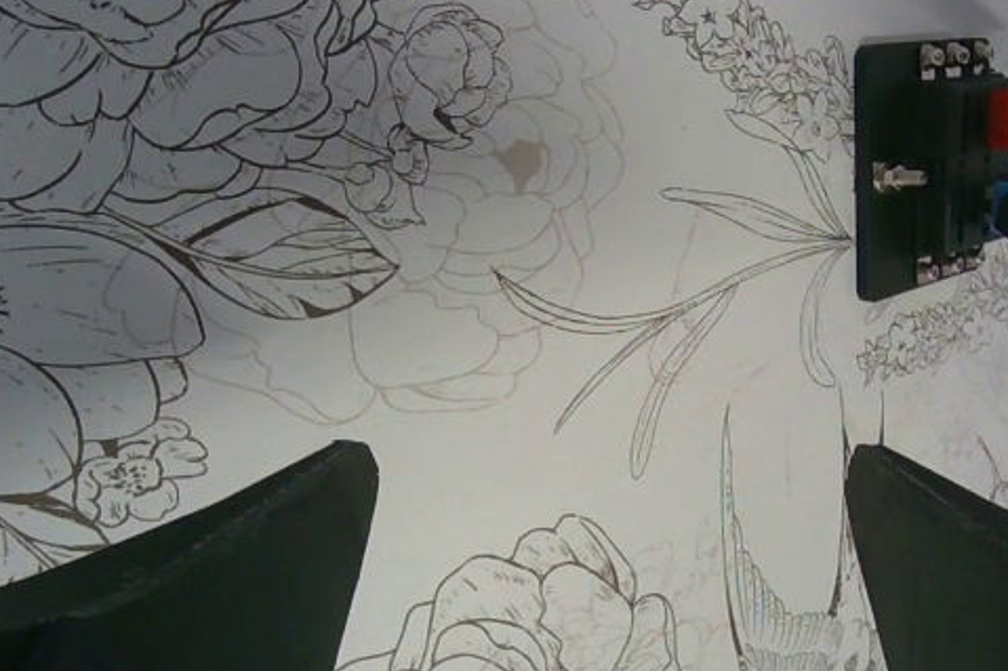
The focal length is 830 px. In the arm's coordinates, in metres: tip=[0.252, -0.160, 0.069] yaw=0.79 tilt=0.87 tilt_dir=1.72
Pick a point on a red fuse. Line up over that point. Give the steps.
Red fuse: at (1004, 104)
Going straight down, the gripper lands at: (434, 387)
Offset right in the image: about 0.193 m
Offset up in the image: about 0.074 m
Image right, in the arm's axes = (cos(yaw), sin(yaw)) = (cos(0.79), sin(0.79)) = (0.704, 0.710)
Image up, in the arm's axes = (-sin(yaw), cos(yaw)) = (-0.710, 0.704)
Move = offset right * image right + offset up * image up = 0.193 * (0.704, 0.710) + 0.074 * (-0.710, 0.704) = (0.083, 0.189) m
Goal = tip + move = (0.252, -0.160) + (0.083, 0.189) = (0.335, 0.029) m
Length of the move = sqrt(0.083^2 + 0.189^2) = 0.206 m
Already lined up (within 0.02 m)? 0.206 >= 0.02, so no
